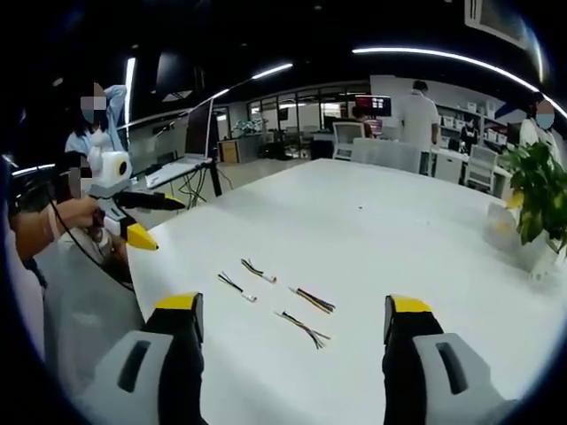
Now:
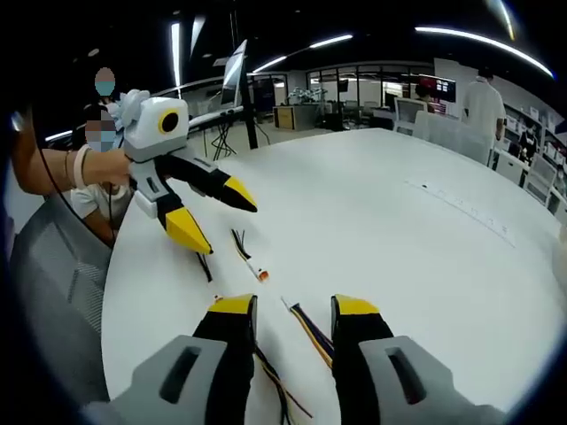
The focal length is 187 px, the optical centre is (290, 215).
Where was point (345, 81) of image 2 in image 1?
[285, 109]
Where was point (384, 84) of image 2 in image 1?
[323, 106]
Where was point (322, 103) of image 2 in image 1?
[263, 132]
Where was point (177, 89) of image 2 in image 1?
[126, 127]
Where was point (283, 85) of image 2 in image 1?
[225, 118]
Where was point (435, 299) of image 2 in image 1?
[376, 271]
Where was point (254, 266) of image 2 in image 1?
[267, 276]
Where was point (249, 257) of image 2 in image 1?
[262, 272]
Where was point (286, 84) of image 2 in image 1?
[228, 117]
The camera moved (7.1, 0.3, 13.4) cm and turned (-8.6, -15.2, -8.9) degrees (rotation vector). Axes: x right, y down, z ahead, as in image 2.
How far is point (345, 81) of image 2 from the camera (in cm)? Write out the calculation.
Same point in image 1: (285, 109)
Lens distortion: too large to triangulate
Estimated depth ≈ 376.0 cm
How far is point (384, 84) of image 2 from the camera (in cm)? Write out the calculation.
Same point in image 1: (323, 106)
Lens distortion: too large to triangulate
Estimated depth ≈ 387.6 cm
